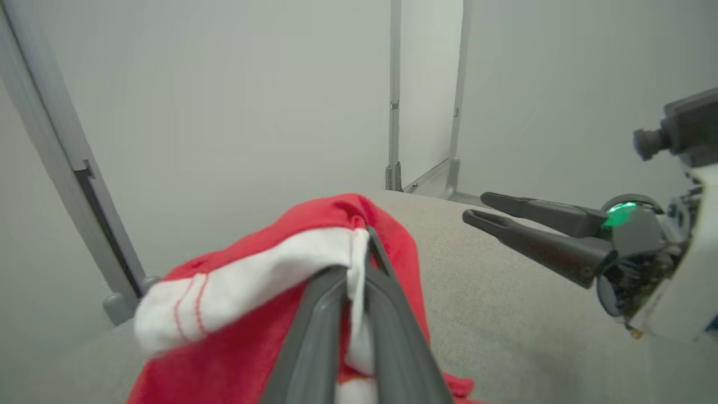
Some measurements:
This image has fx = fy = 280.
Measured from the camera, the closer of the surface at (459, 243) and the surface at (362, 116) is the surface at (459, 243).
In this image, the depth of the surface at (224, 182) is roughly 683mm.
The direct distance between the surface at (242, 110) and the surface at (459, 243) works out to 590mm.
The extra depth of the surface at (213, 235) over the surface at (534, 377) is 451mm.
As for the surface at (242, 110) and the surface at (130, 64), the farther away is the surface at (242, 110).
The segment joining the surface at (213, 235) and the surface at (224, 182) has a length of 140mm.
